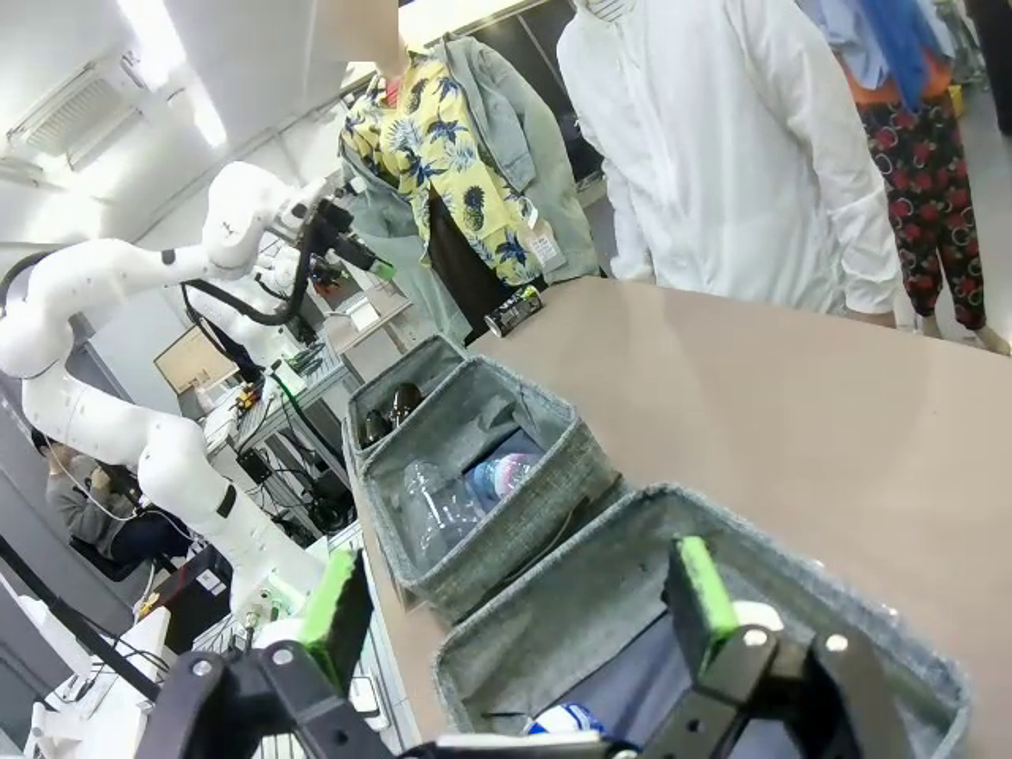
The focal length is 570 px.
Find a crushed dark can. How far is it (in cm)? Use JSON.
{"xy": [508, 317], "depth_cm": 108.8}
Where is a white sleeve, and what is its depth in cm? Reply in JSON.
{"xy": [799, 78], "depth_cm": 60.8}
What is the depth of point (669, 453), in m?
0.555
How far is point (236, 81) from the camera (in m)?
3.279
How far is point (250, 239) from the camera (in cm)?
81.4
